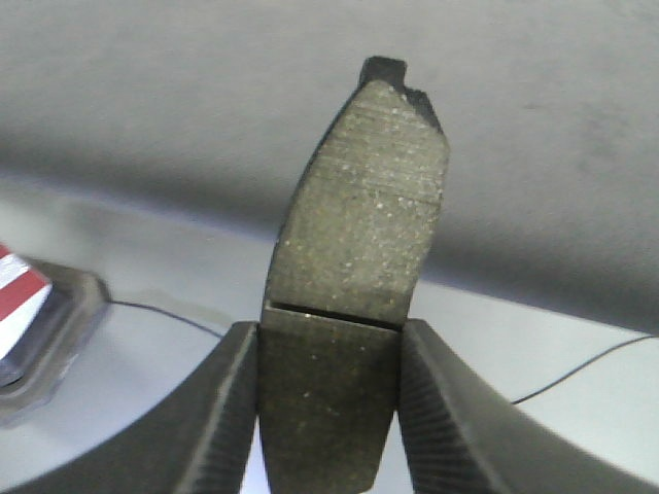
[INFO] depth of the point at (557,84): 50 cm.
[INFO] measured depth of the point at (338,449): 12 cm.
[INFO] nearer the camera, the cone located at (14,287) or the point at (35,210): The cone located at (14,287).
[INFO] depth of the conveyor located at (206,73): 50 cm.
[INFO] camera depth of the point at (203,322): 123 cm.
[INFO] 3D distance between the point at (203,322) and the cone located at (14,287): 45 cm.
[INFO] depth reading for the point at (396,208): 12 cm.
